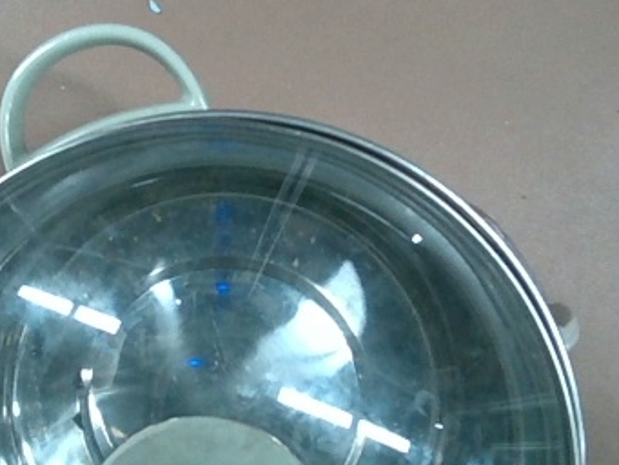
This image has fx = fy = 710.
The spot at pixel 541,309 lies at roughly 235 millimeters from the camera.
The segment joining the spot at pixel 541,49 and the spot at pixel 405,108 has a length of 72 millimeters.
The real-world distance between the spot at pixel 454,298 and the spot at pixel 305,382 is approximately 102 millimeters.
The z-distance from the camera to the spot at pixel 305,382 is 340 millimeters.
